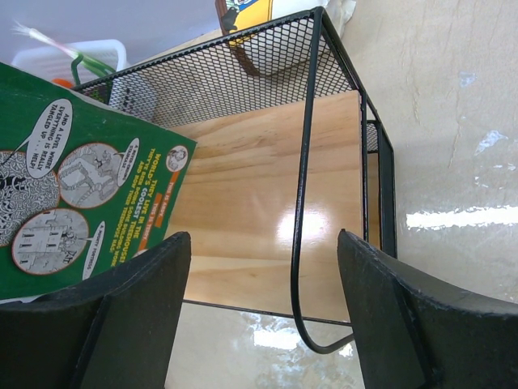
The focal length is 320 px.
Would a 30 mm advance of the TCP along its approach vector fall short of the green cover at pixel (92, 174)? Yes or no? yes
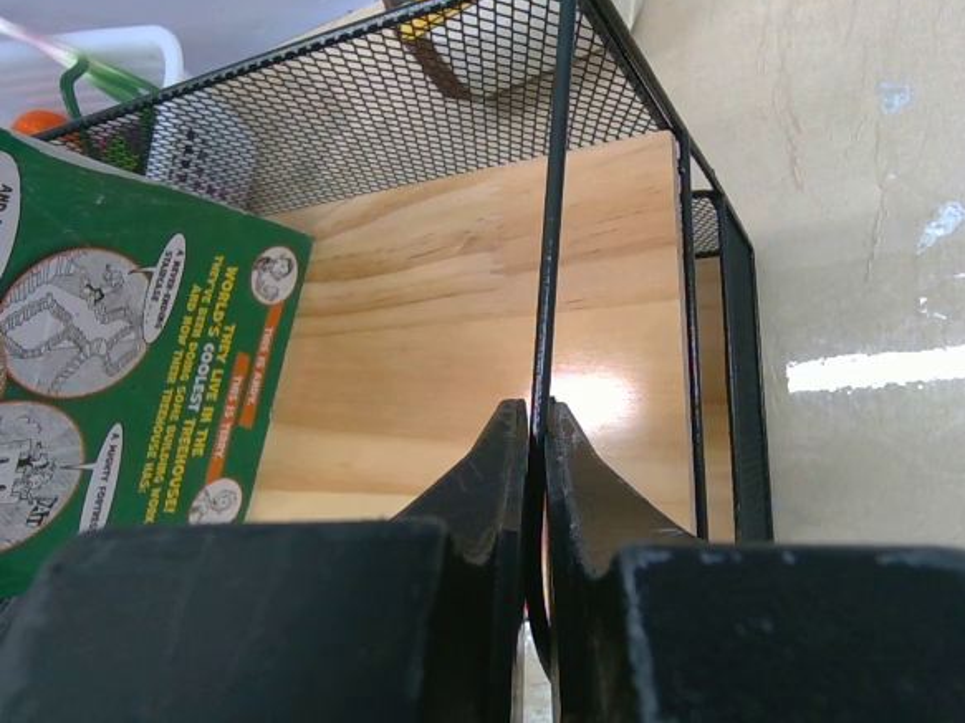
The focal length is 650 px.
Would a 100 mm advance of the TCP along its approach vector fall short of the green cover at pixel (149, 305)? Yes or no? no
